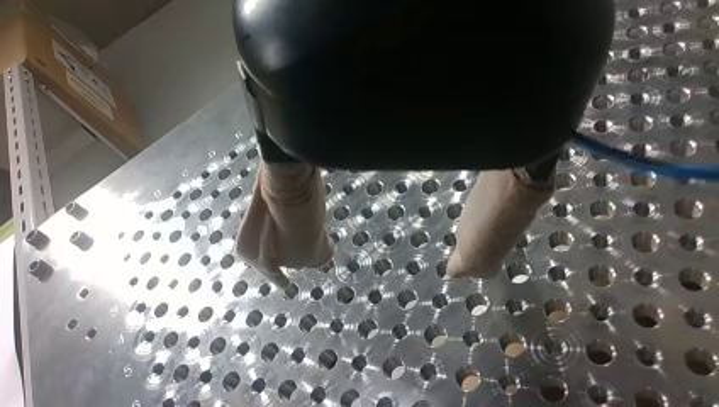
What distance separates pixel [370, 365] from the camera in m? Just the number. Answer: 0.20
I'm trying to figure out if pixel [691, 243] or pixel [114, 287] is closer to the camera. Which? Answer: pixel [691, 243]
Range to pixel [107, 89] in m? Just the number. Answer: 1.67
